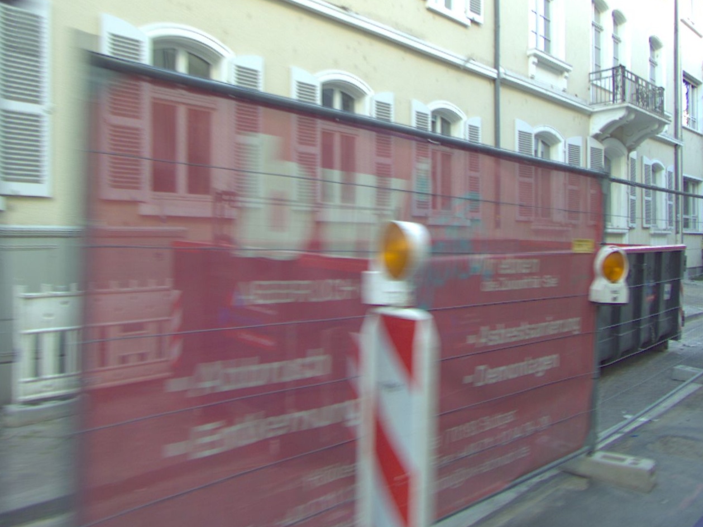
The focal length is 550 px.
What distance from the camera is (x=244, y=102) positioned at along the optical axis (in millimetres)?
1646

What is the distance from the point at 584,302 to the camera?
3815 millimetres

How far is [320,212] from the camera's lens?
1.96 meters

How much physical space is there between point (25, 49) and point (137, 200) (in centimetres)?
52

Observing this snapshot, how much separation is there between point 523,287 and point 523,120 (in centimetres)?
1046

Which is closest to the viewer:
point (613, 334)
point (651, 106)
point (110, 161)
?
point (110, 161)

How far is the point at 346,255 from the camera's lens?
2100 millimetres

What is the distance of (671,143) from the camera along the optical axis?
20.5 meters

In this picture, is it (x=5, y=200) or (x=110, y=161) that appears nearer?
(x=5, y=200)

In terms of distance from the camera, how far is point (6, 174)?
4.27 feet

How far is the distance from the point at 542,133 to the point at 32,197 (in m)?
14.1

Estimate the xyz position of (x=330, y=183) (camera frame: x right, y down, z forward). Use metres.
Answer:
(-0.08, -0.28, 2.03)

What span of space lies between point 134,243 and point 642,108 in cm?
1705

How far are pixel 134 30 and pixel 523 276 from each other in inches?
98.2

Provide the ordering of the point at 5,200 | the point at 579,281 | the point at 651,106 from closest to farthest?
1. the point at 5,200
2. the point at 579,281
3. the point at 651,106

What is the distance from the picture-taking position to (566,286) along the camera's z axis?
11.8ft

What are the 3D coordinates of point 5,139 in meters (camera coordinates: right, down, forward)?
(-0.87, -0.30, 1.28)

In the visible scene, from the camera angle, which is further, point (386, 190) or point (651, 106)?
point (651, 106)

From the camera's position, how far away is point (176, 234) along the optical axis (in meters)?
1.61

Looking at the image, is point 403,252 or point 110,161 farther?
point 403,252

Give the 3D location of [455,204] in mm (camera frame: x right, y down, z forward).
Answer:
(483, -276, 2708)

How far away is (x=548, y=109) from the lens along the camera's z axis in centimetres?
1366

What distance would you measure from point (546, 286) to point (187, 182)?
2508 mm
